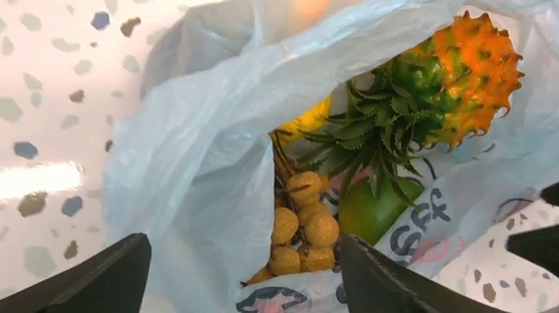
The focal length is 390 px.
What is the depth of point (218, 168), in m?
0.21
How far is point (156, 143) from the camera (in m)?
0.15
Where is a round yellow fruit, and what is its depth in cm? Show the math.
Pixel: (286, 222)
Edges: (283, 244), (287, 209)
Apparent size = sqrt((287 - 283)^2 + (244 - 209)^2) = 35 px
True size: about 2.3 cm
Distance from the camera = focal length * true size / apparent size = 390 * 2.3 / 35 = 25.6 cm
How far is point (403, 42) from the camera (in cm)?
22.6
